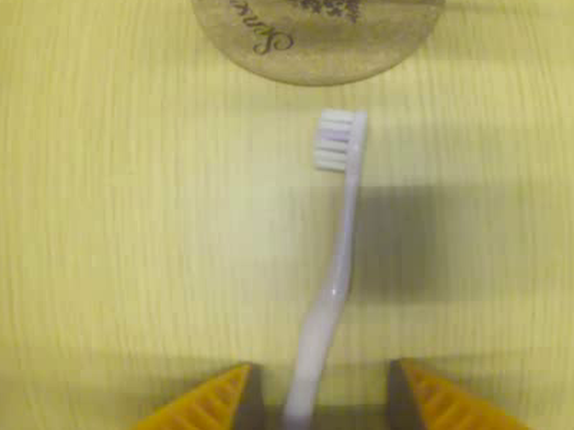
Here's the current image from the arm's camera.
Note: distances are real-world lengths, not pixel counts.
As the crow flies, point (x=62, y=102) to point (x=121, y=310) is 9.1 cm.
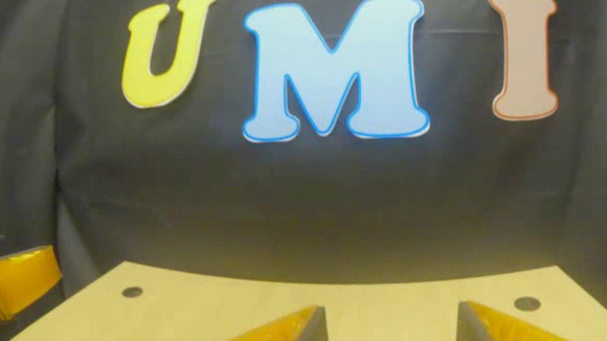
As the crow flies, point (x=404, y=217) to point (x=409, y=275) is 15.2 cm.
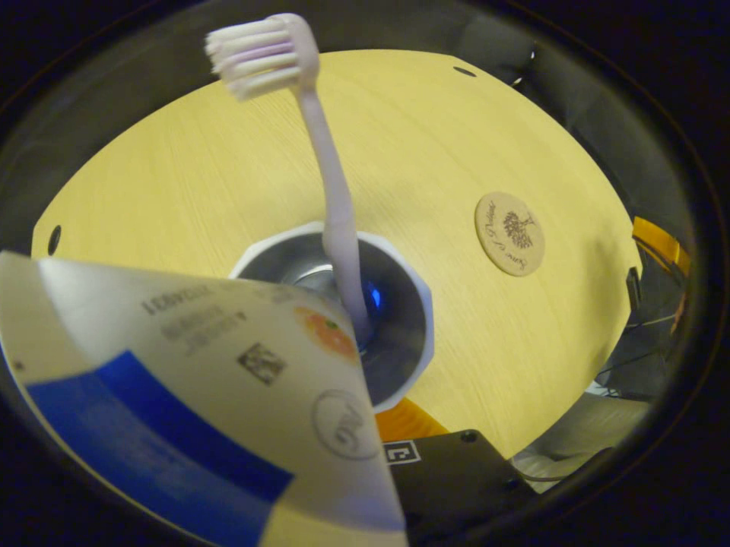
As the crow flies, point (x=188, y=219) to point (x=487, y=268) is 28.4 cm.
